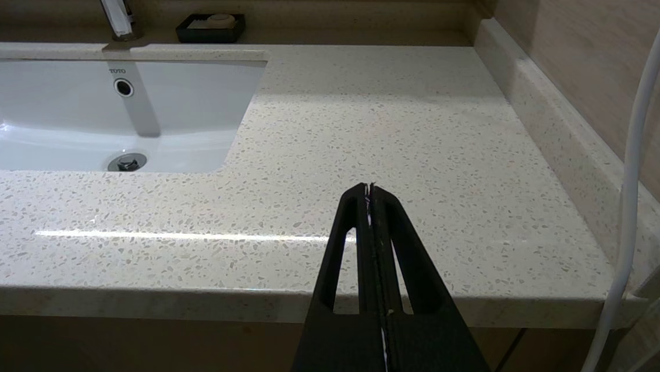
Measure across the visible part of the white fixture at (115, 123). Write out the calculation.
Actual span: about 15.0 cm
Edges: (115, 158), (116, 61)
Span in pixels = sqrt((116 - 115)^2 + (158 - 61)^2) = 97 px
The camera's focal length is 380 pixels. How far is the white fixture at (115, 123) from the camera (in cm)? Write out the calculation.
Depth = focal length * actual span / span in pixels = 380 * 15.0 / 97 = 58.8 cm
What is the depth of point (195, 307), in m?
0.245
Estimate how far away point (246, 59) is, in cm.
54.6
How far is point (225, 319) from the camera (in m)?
0.254
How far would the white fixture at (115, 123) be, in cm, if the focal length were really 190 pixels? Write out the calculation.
Depth = focal length * actual span / span in pixels = 190 * 15.0 / 97 = 29.4 cm
